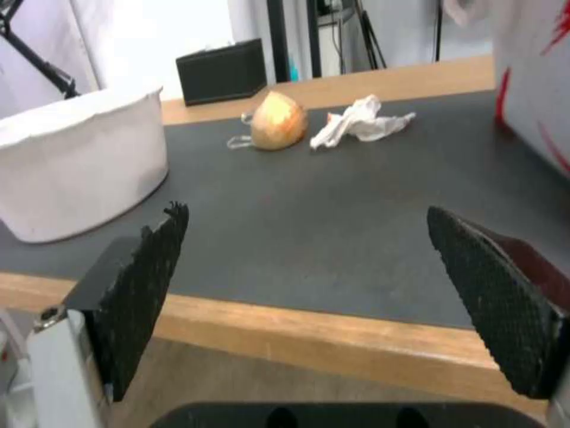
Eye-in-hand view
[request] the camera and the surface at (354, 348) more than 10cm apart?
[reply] Yes.
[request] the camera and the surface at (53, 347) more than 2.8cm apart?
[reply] Yes.
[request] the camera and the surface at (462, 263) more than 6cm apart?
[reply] Yes.
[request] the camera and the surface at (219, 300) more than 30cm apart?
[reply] No.
